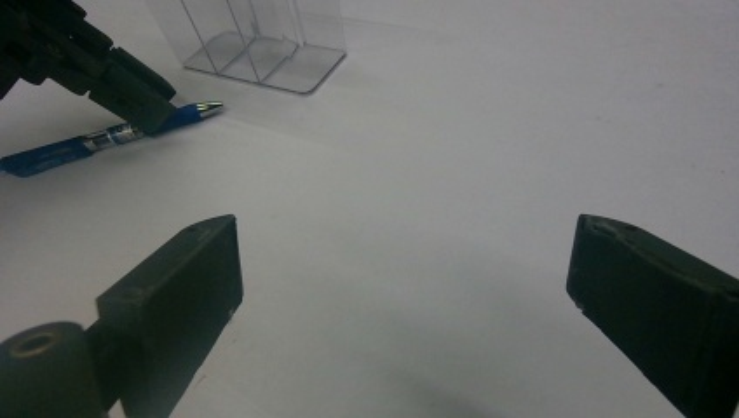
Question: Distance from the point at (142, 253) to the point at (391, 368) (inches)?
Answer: 5.5 in

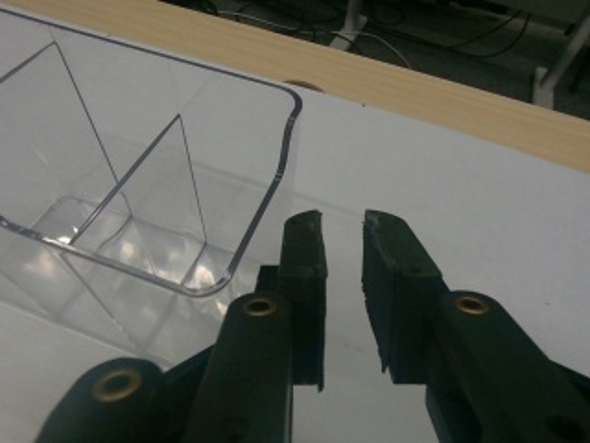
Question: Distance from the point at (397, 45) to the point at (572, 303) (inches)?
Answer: 60.0 in

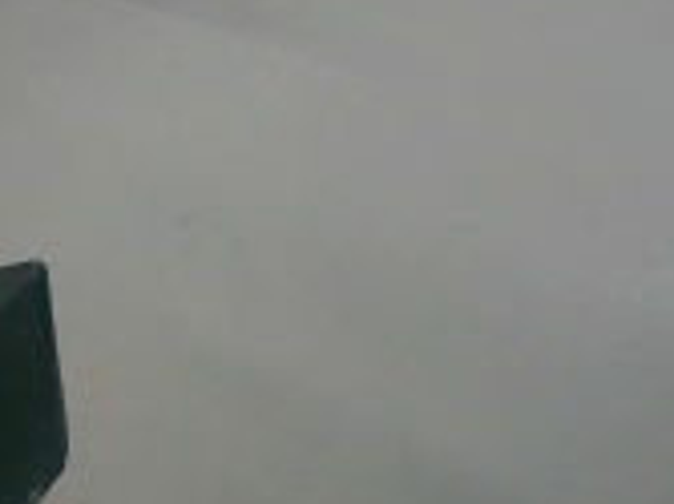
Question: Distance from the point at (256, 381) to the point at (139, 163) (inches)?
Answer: 2.7 in

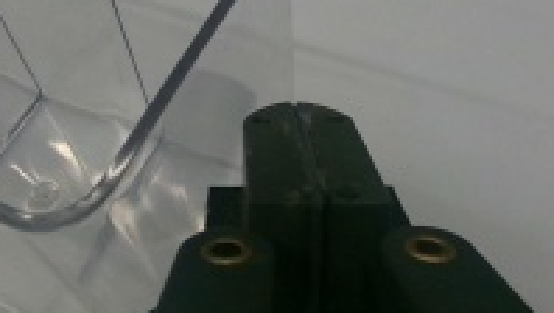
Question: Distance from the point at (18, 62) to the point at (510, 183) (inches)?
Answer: 5.9 in

